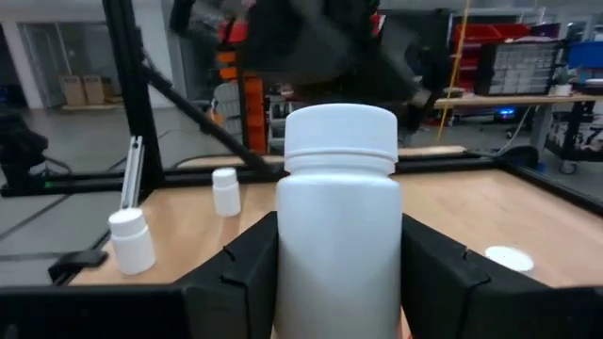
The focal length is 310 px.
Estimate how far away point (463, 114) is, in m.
4.67
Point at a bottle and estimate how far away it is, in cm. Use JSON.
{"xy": [337, 194], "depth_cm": 7.8}
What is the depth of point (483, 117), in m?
4.67
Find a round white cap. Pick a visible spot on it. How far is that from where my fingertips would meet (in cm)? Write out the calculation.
Where the fingertips would meet: pixel (332, 223), depth ~ 10.9 cm
Round white cap: pixel (332, 127), depth ~ 8.2 cm
Forward = object depth - fingertip depth = 8.2 - 10.9 = -2.7 cm
Right of the fingertips ~ -0.3 cm
Down from the fingertips ~ -3.0 cm
Straight-line distance = sqrt(forward**2 + right**2 + down**2) = sqrt((-2.7)**2 + (-0.3)**2 + (-3.0)**2) = 4.0 cm
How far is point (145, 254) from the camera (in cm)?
36.3
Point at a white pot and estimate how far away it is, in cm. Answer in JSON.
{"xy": [562, 90], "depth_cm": 236.5}
